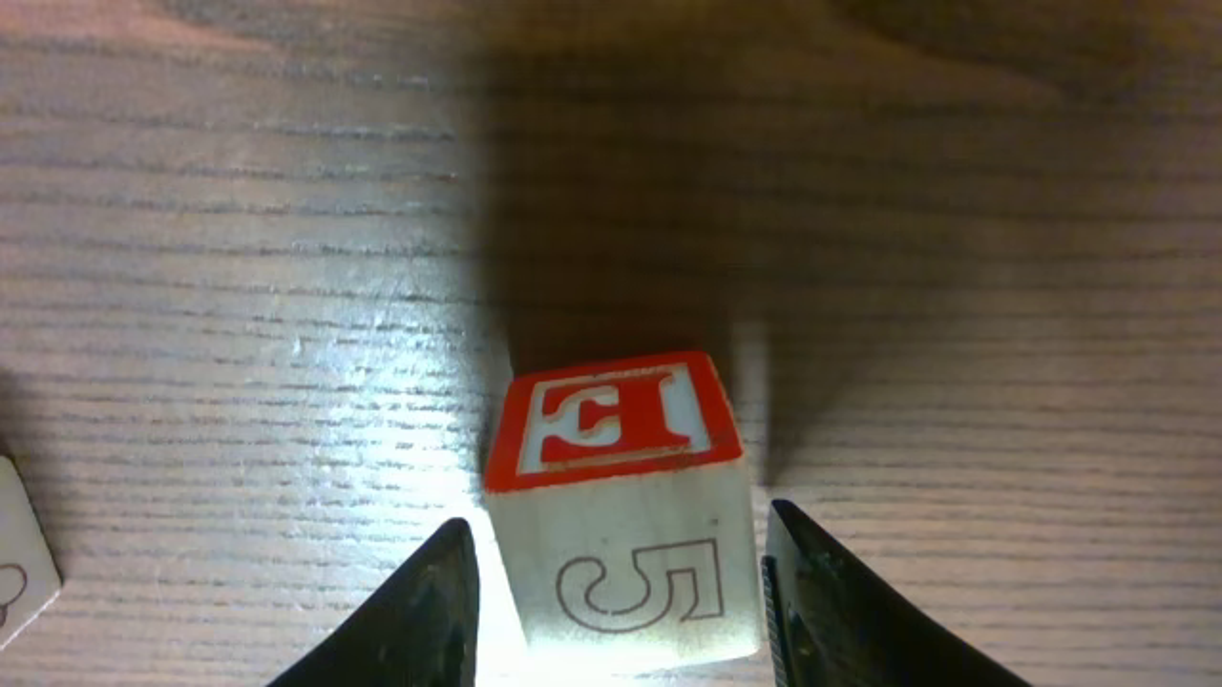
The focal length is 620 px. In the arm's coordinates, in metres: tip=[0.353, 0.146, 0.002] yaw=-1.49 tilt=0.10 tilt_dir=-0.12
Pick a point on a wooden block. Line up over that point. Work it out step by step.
Wooden block: pixel (35, 565)
Going straight down, the gripper lands at: (604, 567)
Offset right in the picture ≈ -0.096 m
Offset up in the picture ≈ -0.006 m
Picture right, in the arm's axes = (cos(yaw), sin(yaw)) = (cos(-1.49), sin(-1.49)) = (0.081, -0.997)
Picture up, in the arm's axes = (-sin(yaw), cos(yaw)) = (0.997, 0.081)
Move = offset right · picture right + offset up · picture up = -0.096 · (0.081, -0.997) + (-0.006) · (0.997, 0.081) = (-0.014, 0.095) m
Goal = tip + move = (0.353, 0.146) + (-0.014, 0.095) = (0.339, 0.241) m
Length of the move = √((-0.014)² + 0.095²) = 0.096 m
Already lined up (within 0.02 m)? 0.096 ≥ 0.02, so no
